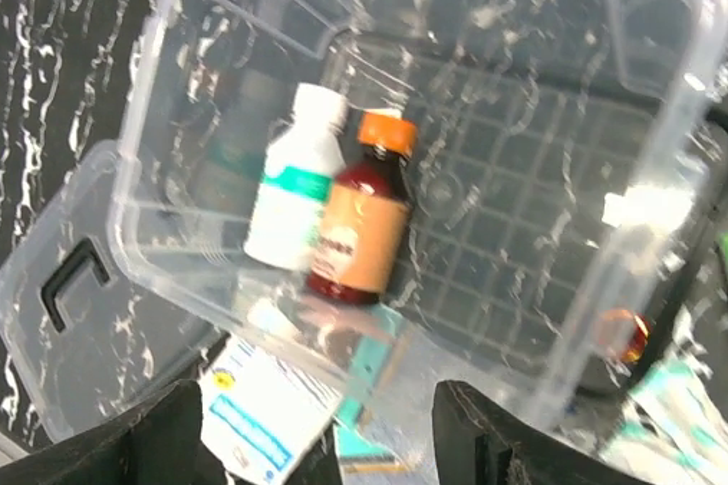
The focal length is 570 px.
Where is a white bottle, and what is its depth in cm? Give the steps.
Location: (303, 164)
Edge pixels: (268, 263), (329, 91)
Span in pixels = √((329 − 268)² + (263 − 91)²) = 182 px
True span ≈ 9.9 cm
Distance = focal length × true span / span in pixels = 570 × 9.9 / 182 = 31.0 cm
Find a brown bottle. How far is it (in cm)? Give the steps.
Location: (366, 214)
Edge pixels: (338, 301), (397, 118)
Span in pixels = √((397 − 338)² + (301 − 118)²) = 192 px
True span ≈ 9.8 cm
Distance = focal length × true span / span in pixels = 570 × 9.8 / 192 = 29.1 cm
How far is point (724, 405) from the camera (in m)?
0.26
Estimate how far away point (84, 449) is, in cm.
9.2
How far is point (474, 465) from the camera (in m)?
0.11
